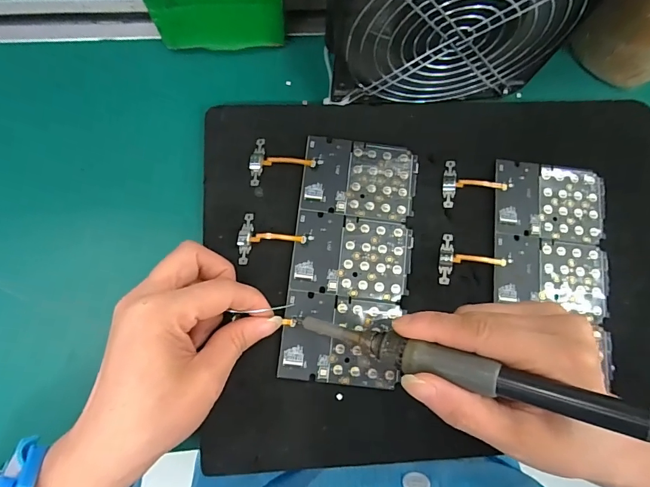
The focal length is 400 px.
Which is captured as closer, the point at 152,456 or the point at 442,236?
the point at 152,456

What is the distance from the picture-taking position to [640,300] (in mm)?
286

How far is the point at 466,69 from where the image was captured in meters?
0.27

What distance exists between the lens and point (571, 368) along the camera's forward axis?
0.562ft

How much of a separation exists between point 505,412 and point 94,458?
0.20 m

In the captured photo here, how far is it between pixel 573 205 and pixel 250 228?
232 millimetres

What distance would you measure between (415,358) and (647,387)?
0.633 feet

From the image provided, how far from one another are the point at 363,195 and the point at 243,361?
5.45 inches

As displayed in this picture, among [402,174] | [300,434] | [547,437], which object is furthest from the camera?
[402,174]

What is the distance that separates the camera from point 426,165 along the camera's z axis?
29.6cm

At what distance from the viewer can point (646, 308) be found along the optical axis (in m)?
0.28

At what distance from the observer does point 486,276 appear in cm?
27.8

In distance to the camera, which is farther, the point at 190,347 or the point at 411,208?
the point at 411,208

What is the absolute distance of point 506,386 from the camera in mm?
178

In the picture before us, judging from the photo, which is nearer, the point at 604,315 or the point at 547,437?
the point at 547,437

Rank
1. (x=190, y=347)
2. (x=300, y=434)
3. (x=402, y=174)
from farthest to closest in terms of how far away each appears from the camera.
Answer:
(x=402, y=174) > (x=300, y=434) > (x=190, y=347)

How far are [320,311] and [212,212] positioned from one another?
0.337ft

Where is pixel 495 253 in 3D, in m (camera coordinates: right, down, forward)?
(0.119, 0.007, 0.280)

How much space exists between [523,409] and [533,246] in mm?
131

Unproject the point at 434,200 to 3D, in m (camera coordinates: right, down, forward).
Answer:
(0.079, -0.031, 0.289)

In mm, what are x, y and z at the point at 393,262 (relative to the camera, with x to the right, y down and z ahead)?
(47, 13, 274)

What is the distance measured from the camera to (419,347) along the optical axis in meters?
0.20

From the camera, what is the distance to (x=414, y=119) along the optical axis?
0.30 metres
